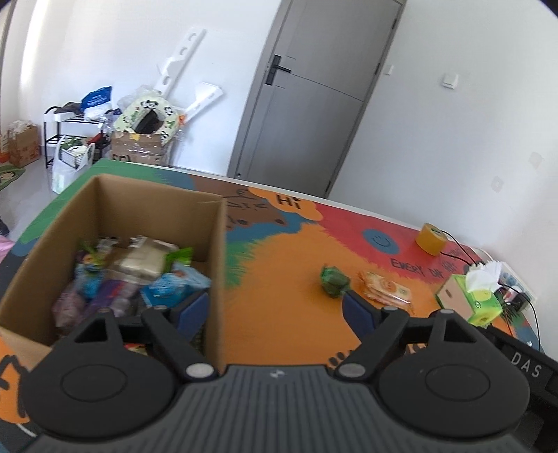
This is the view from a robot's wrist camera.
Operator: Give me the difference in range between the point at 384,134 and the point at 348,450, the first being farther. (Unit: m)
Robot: 1.44 meters
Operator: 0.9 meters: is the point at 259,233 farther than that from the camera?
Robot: no
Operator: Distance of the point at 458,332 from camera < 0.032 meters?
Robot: no
